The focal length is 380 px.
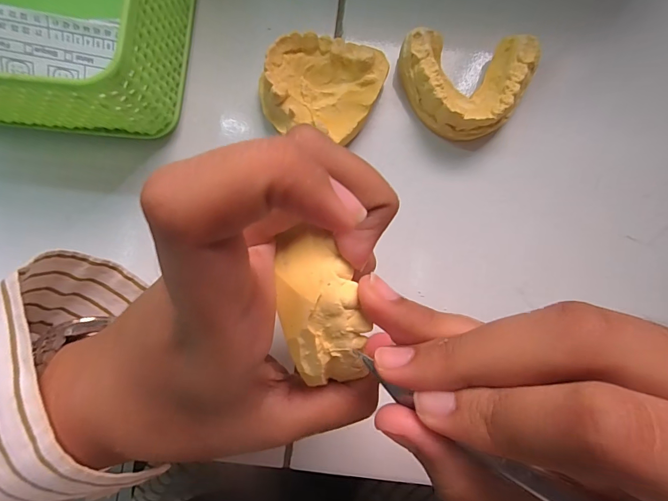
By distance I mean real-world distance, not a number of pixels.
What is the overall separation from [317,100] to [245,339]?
156mm

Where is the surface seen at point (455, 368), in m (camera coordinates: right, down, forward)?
(0.029, 0.029, 0.092)

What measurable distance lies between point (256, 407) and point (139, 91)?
0.144 meters

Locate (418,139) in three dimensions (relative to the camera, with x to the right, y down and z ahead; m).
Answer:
(0.047, -0.062, 0.212)

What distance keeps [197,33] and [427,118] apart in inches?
5.42

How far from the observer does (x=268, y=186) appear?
0.214ft

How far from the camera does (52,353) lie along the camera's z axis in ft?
0.462

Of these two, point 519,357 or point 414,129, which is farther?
point 414,129

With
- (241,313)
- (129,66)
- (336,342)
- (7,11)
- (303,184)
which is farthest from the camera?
(7,11)

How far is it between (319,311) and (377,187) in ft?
0.126

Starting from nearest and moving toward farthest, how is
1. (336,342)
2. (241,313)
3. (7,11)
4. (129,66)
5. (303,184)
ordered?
(303,184) < (241,313) < (336,342) < (129,66) < (7,11)

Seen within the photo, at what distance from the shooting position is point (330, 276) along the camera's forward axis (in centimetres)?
10.9

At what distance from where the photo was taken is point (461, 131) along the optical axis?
0.659 feet

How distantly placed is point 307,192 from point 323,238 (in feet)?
0.151

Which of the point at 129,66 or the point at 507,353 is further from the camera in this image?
the point at 129,66

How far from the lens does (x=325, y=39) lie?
20.0 cm

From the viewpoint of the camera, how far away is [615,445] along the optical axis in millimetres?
64

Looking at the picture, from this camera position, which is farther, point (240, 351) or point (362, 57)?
point (362, 57)

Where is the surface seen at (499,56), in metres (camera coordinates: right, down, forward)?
(0.089, -0.105, 0.205)

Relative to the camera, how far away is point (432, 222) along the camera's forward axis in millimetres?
212

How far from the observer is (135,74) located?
0.162 meters

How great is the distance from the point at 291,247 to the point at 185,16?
0.167 m

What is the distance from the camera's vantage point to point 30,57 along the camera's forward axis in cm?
19.0
